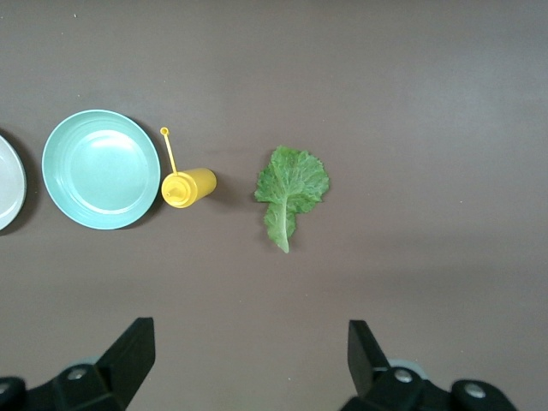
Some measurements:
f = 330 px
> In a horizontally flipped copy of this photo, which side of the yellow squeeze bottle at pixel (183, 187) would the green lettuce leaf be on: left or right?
left
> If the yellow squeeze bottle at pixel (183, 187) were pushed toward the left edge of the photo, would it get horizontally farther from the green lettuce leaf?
yes
